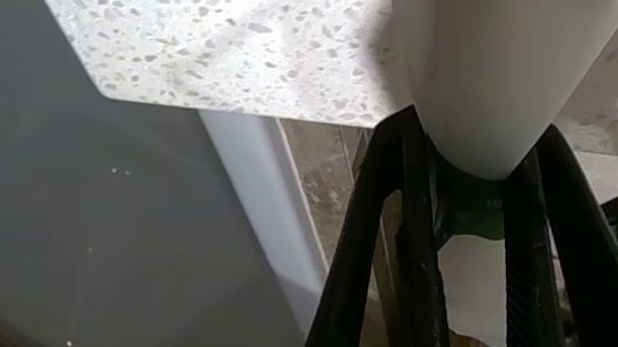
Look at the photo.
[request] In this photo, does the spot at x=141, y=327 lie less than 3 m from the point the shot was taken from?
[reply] yes
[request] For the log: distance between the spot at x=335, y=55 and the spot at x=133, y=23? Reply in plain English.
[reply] 0.069 m
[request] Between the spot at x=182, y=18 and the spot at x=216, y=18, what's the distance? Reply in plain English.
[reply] It comes to 0.012 m.
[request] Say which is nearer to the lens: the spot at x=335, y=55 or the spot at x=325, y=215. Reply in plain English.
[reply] Going with the spot at x=335, y=55.
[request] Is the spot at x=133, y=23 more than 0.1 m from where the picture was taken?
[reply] yes
